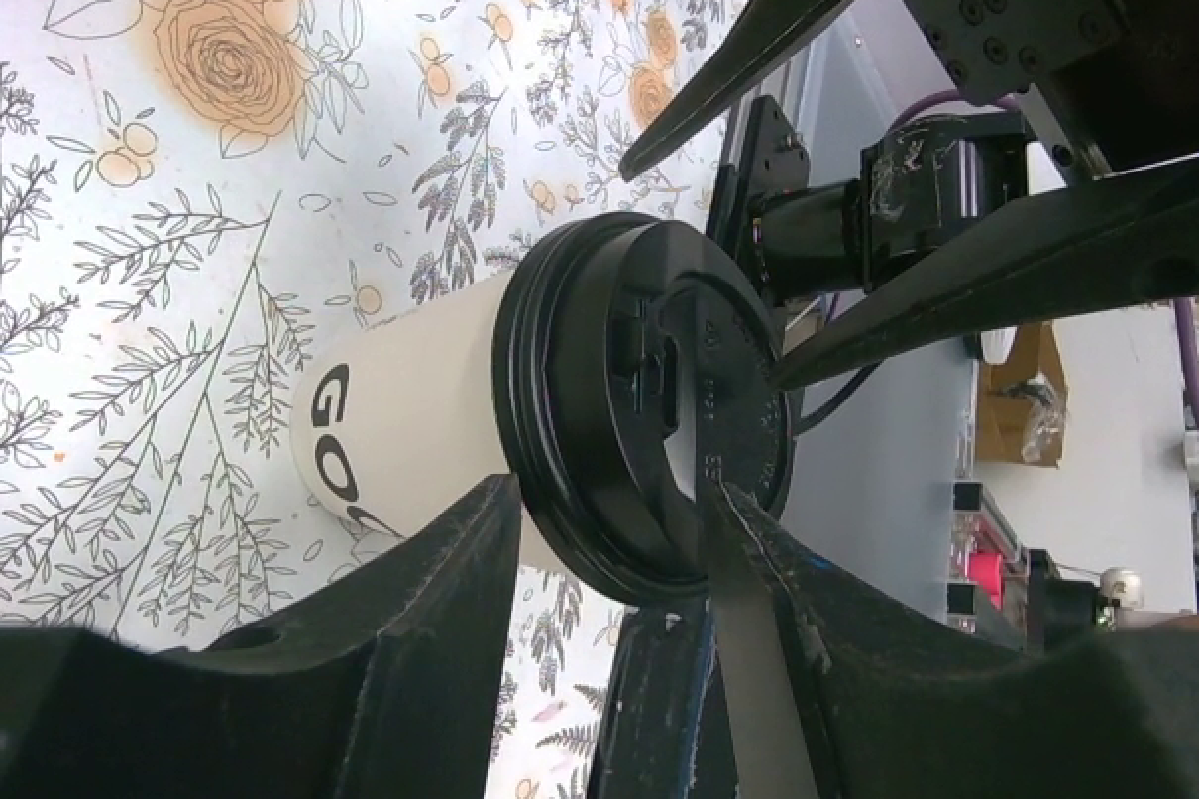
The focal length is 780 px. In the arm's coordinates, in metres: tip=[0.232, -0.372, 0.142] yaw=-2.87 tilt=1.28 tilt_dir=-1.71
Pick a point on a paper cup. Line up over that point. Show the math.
Paper cup: pixel (561, 373)
Spot straight below the gripper: (611, 495)
Offset right in the image ≈ -0.010 m
Offset up in the image ≈ 0.023 m
Image right, in the arm's axes = (cos(yaw), sin(yaw)) = (cos(-2.87), sin(-2.87)) = (-0.963, -0.268)
Image up, in the arm's axes = (-sin(yaw), cos(yaw)) = (0.268, -0.963)
Move = offset right × image right + offset up × image up = -0.010 × (-0.963, -0.268) + 0.023 × (0.268, -0.963) = (0.016, -0.019) m
Goal = tip + move = (0.232, -0.372) + (0.016, -0.019) = (0.248, -0.391) m
Length of the move = √(0.016² + (-0.019)²) = 0.025 m
Lined up before the move (within 0.02 m)? 0.025 ≥ 0.02, so no
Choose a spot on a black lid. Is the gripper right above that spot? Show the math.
Black lid: pixel (631, 336)
Spot straight below the gripper: (611, 495)
Offset right in the image ≈ -0.003 m
Offset up in the image ≈ 0.031 m
Image right, in the arm's axes = (cos(yaw), sin(yaw)) = (cos(-2.87), sin(-2.87)) = (-0.963, -0.268)
Image up, in the arm's axes = (-sin(yaw), cos(yaw)) = (0.268, -0.963)
Move = offset right × image right + offset up × image up = -0.003 × (-0.963, -0.268) + 0.031 × (0.268, -0.963) = (0.011, -0.029) m
Goal = tip + move = (0.232, -0.372) + (0.011, -0.029) = (0.243, -0.401) m
Length of the move = √(0.011² + (-0.029)²) = 0.031 m
Lined up (within 0.02 m)? 0.031 ≥ 0.02, so no
